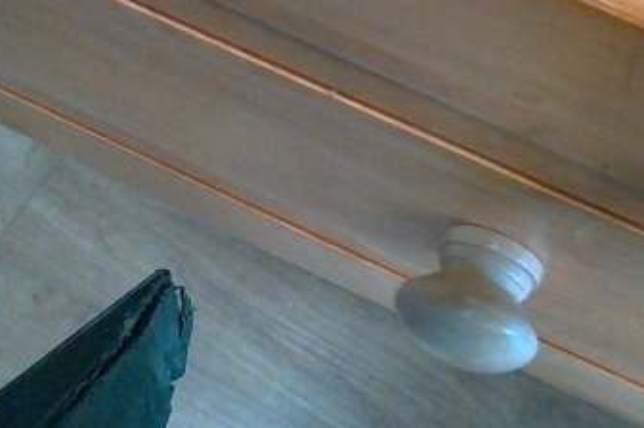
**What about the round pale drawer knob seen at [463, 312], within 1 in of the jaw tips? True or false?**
true

